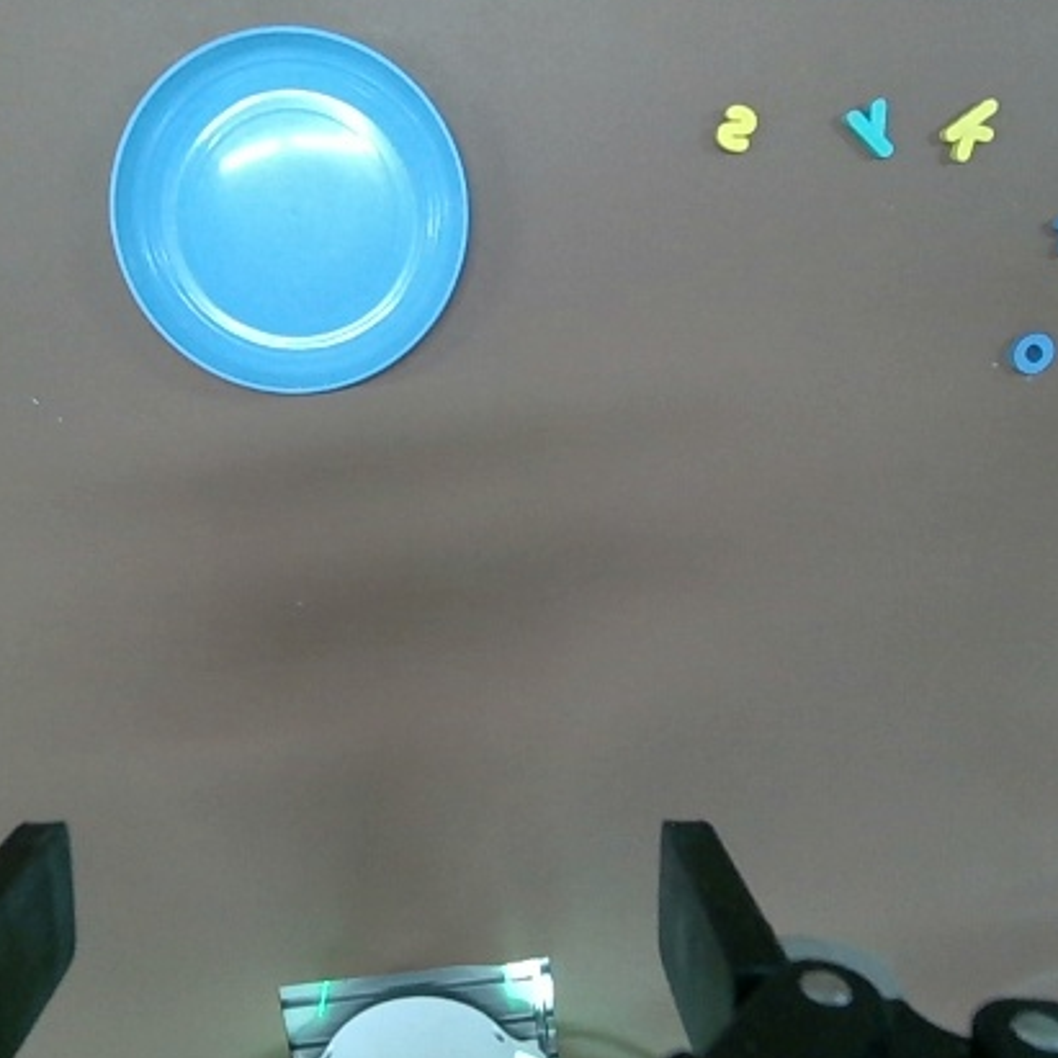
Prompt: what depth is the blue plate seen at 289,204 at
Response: Roughly 0.566 m.

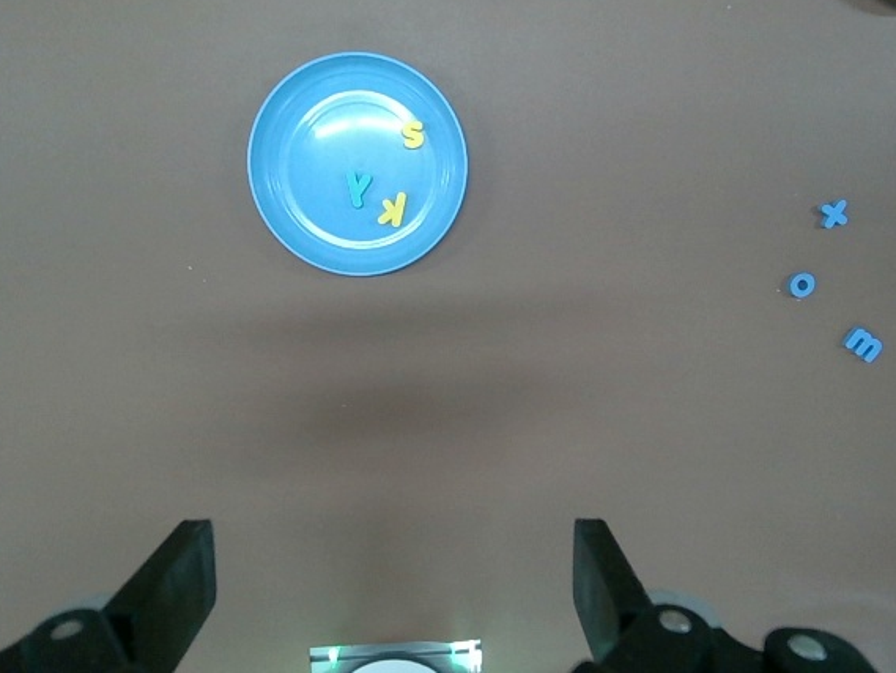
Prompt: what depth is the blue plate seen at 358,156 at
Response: Roughly 0.565 m.

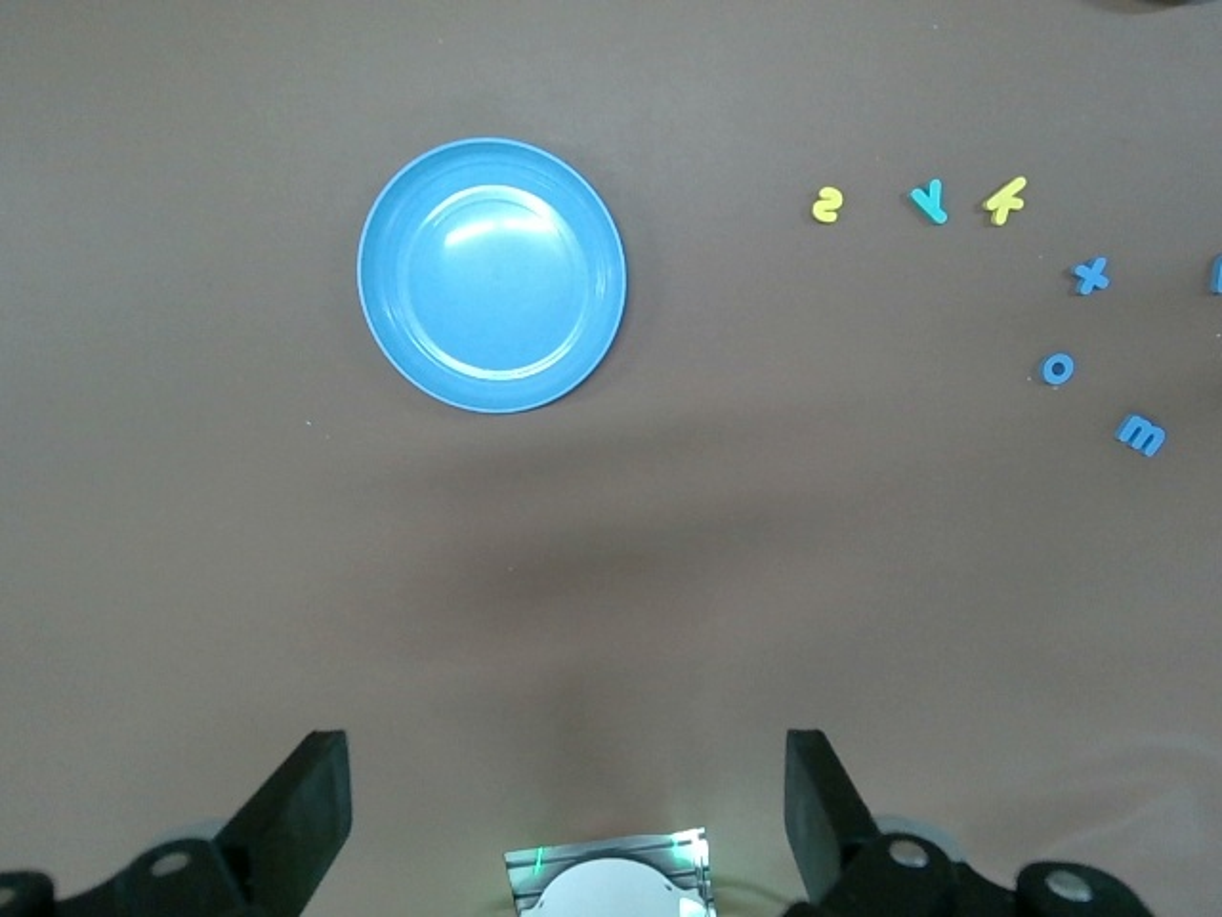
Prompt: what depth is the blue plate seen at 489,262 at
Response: Roughly 0.559 m.

